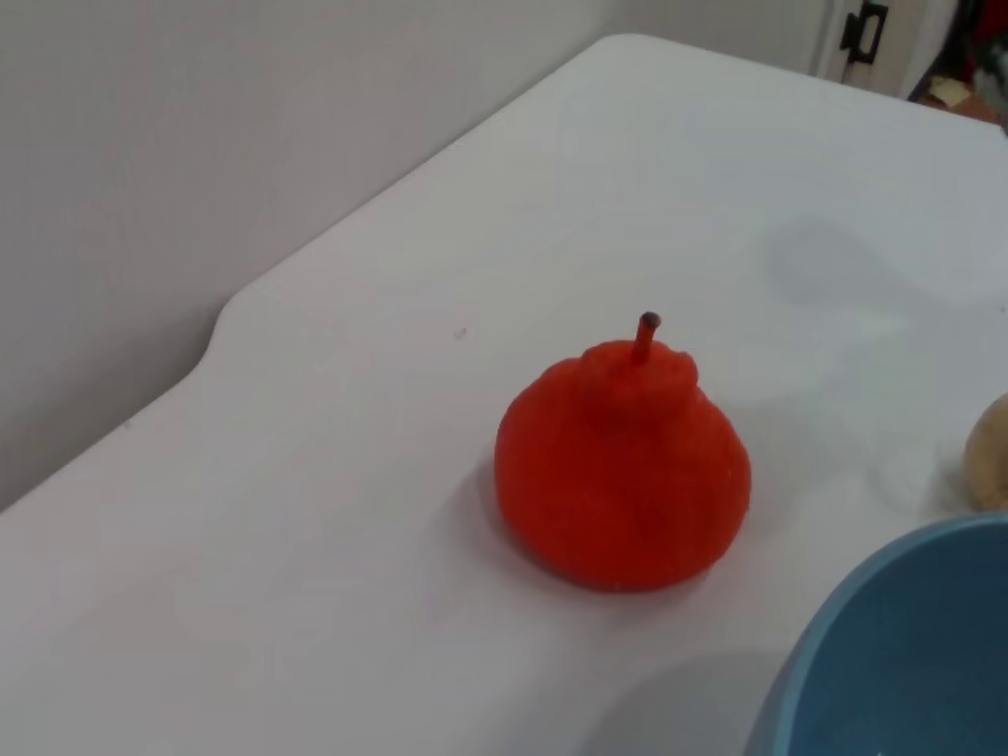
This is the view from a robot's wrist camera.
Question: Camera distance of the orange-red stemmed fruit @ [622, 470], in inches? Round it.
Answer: Somewhere near 12 in.

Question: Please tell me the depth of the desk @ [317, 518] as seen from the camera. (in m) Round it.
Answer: 0.34 m.

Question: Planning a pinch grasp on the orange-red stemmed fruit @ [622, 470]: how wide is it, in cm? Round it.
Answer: Around 8 cm across.

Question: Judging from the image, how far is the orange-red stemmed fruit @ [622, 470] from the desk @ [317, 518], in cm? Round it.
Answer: Straight line: 11 cm.

